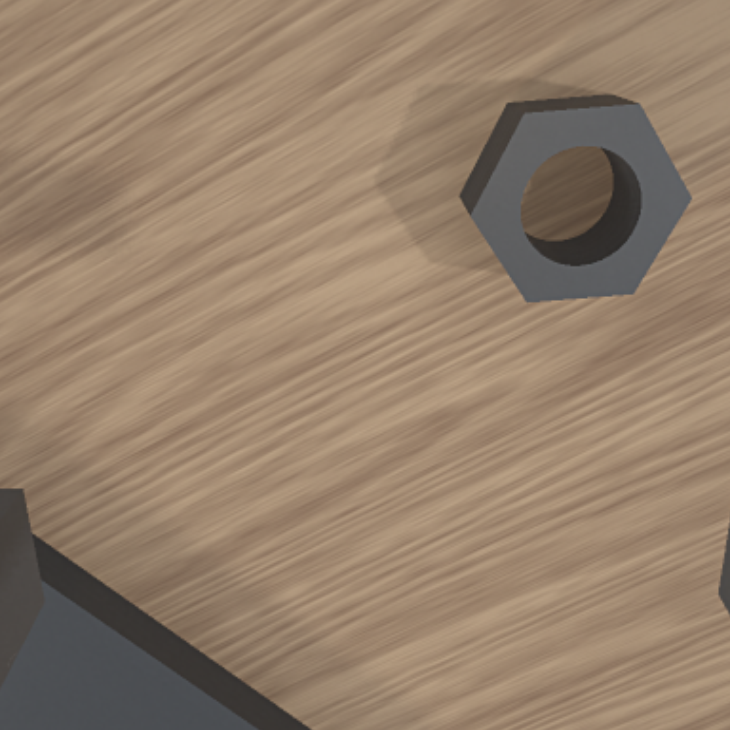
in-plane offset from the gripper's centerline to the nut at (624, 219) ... 5.2 centimetres right, then 1.7 centimetres up
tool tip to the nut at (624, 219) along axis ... 9.2 centimetres
